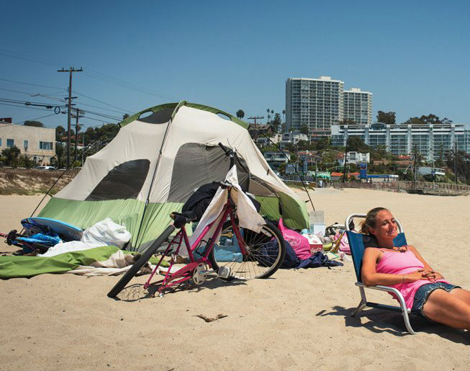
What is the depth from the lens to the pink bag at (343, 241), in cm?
747.3
